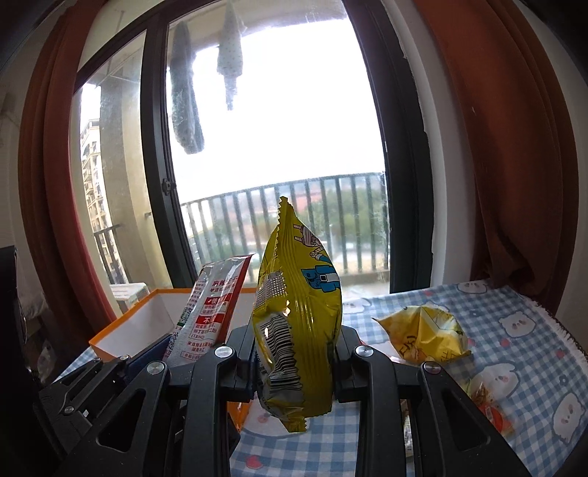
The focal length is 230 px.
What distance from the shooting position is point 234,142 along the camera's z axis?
24.80 inches

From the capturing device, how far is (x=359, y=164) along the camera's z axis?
609 mm

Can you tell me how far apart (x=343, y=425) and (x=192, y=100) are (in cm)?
91.9

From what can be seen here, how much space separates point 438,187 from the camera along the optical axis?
48.0cm

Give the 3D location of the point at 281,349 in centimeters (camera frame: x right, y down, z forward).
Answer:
(-0.4, 3.5, 7.5)

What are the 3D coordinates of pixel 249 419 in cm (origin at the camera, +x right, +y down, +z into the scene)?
(-6.0, 23.4, 24.6)

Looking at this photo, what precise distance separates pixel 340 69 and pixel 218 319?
28.48 inches

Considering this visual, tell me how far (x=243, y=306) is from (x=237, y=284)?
0.265 metres

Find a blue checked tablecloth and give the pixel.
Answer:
[521, 352]

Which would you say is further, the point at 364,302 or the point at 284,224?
the point at 364,302

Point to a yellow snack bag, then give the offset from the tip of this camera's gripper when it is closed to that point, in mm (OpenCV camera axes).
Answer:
(297, 312), offset (1, -15, -50)

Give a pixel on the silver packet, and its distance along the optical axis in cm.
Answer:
(211,312), 15.0 cm

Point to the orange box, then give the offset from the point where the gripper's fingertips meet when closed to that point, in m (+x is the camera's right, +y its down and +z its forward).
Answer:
[143,327], offset (-0.320, 0.125, 0.259)

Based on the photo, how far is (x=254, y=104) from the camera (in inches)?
22.83

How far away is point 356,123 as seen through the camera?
0.566m

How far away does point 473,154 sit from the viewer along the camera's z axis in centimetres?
33.3

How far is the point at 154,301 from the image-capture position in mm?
440

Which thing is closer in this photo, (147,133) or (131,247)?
(147,133)

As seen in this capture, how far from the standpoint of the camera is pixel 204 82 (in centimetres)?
56.2

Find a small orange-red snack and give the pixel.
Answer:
[492,411]

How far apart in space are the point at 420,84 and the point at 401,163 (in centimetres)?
24.3

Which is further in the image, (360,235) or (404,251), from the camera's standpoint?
(360,235)
